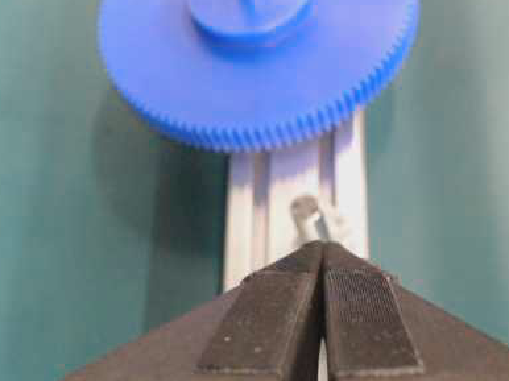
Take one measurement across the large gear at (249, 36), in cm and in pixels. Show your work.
Real size ≈ 15.5 cm
Endpoints: (99, 36), (414, 36)
Size in pixels = 414 − 99 = 315 px
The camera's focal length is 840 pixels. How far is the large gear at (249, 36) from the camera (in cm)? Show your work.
Depth = focal length × real size ÷ size in pixels = 840 × 15.5 ÷ 315 = 41.3 cm
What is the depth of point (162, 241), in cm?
41.7
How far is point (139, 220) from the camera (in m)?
0.426
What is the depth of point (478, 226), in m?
0.398
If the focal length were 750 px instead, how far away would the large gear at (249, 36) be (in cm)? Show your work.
Depth = focal length × real size ÷ size in pixels = 750 × 15.5 ÷ 315 = 36.9 cm
